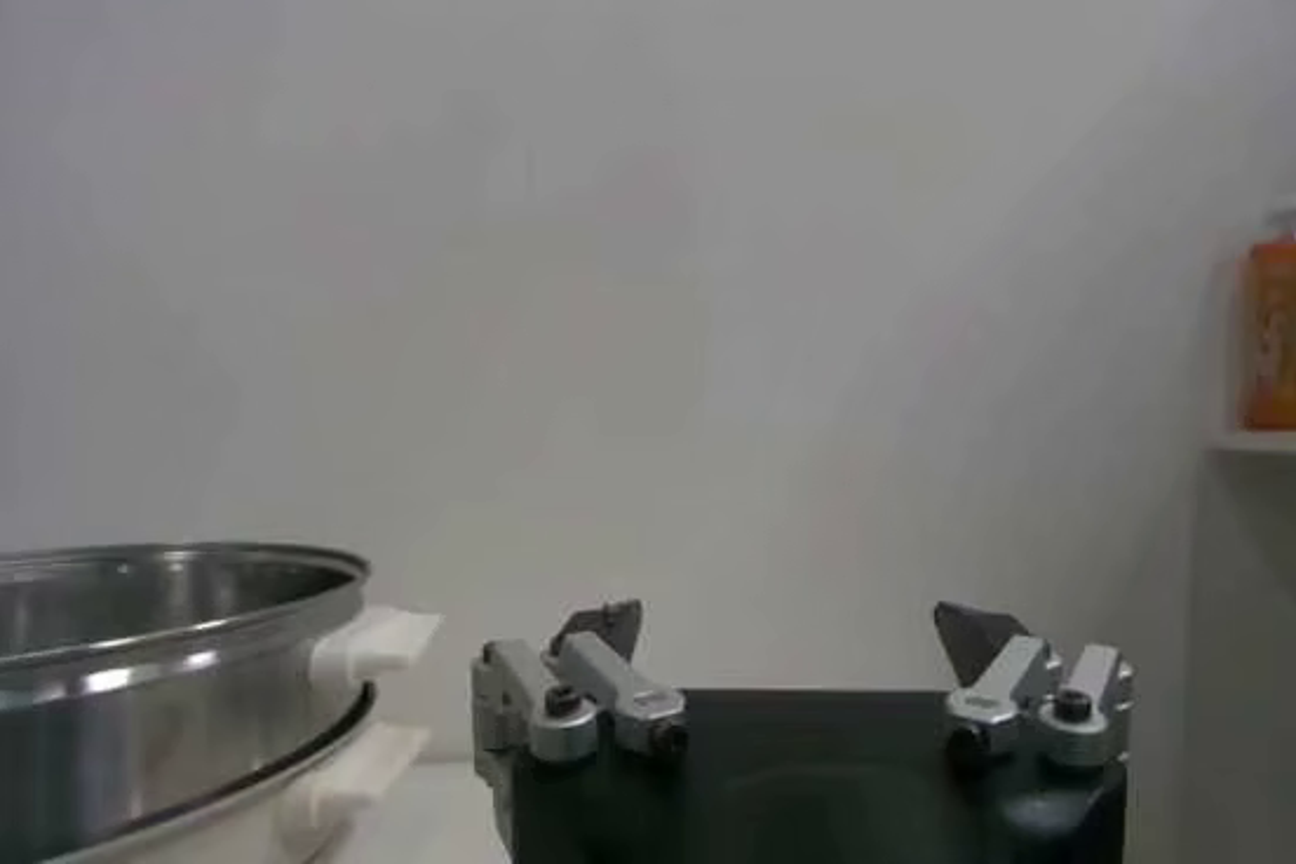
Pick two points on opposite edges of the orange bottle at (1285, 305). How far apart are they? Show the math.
Physical size ≈ 23.3 cm
Opposite edges: (1285, 207), (1285, 428)
Size in the image = 428 − 207 = 221 px
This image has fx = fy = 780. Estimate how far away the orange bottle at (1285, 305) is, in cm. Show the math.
Depth = focal length × physical size ÷ size in the image = 780 × 23.3 ÷ 221 = 82.2 cm
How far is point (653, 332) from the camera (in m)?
0.694
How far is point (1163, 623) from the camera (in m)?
0.769
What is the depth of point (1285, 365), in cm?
75.6
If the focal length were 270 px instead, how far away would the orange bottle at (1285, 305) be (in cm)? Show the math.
Depth = focal length × physical size ÷ size in the image = 270 × 23.3 ÷ 221 = 28.5 cm
